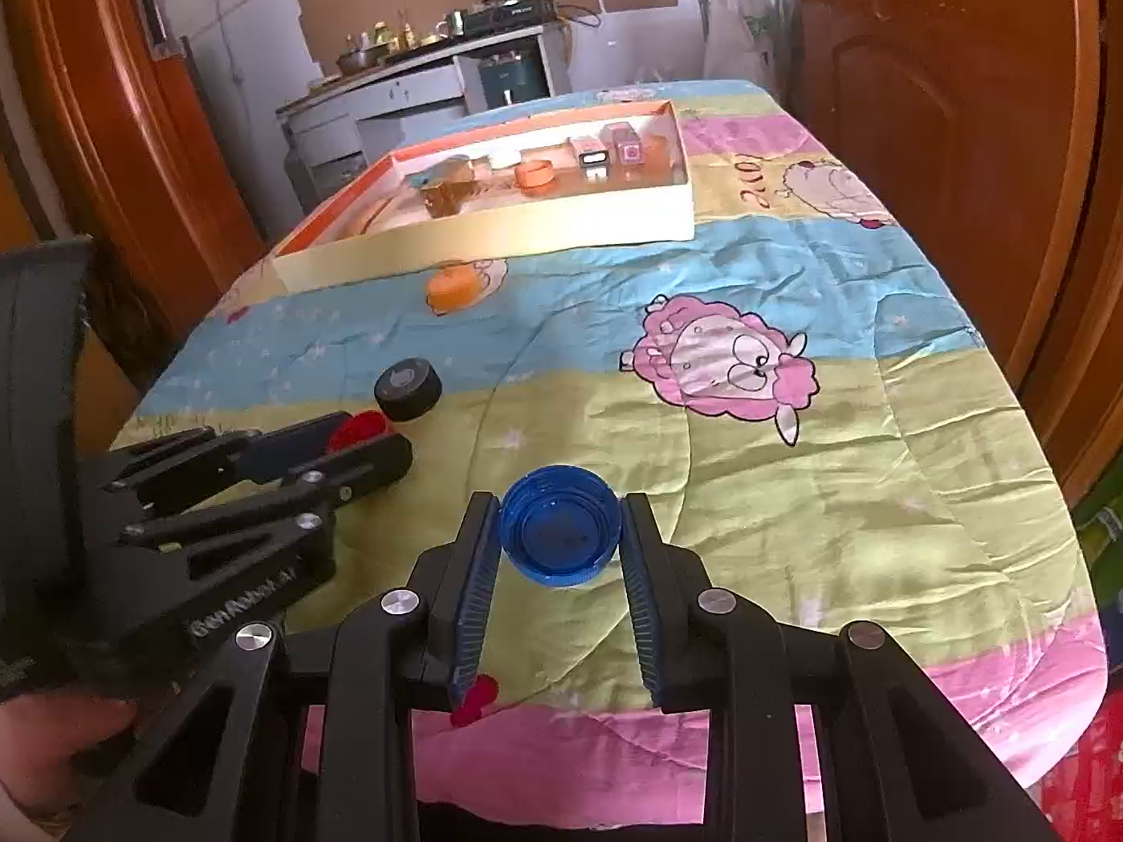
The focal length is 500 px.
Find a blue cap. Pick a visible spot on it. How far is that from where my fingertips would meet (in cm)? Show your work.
Where the fingertips would meet: pixel (568, 516), depth ≈ 12.9 cm
Blue cap: pixel (561, 536), depth ≈ 12.1 cm
Ahead = object depth − fingertip depth = 12.1 − 12.9 = -0.8 cm
Right of the fingertips ≈ -0.2 cm
Down from the fingertips ≈ 0.3 cm
Distance = √(ahead² + right² + down²) = √((-0.8)² + (-0.2)² + 0.3²) = 0.9 cm
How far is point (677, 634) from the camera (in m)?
0.073
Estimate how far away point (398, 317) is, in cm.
27.1
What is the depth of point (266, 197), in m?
2.495
